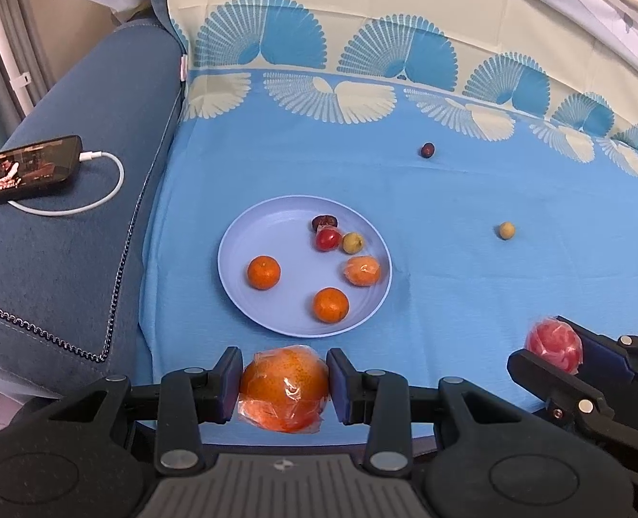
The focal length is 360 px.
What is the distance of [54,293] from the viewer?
0.23 meters

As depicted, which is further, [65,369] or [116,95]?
[116,95]

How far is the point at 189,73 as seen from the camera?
593 mm

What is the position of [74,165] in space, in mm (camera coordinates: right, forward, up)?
(-219, 260, 88)

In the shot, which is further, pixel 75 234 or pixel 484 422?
pixel 75 234

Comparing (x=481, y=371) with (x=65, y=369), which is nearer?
(x=65, y=369)

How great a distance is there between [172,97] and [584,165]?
2.984 ft

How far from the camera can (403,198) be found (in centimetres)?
51.3

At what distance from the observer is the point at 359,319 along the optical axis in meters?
0.37

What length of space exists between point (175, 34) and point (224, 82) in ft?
0.48

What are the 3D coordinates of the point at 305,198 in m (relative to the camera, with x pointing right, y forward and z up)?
(-0.017, 0.454, 0.077)

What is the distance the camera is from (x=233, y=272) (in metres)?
0.39

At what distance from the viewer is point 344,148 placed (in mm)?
568

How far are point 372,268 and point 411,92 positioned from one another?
0.50 meters

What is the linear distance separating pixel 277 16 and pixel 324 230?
1.513ft

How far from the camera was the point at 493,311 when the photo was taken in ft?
1.35

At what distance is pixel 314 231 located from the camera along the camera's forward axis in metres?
0.44
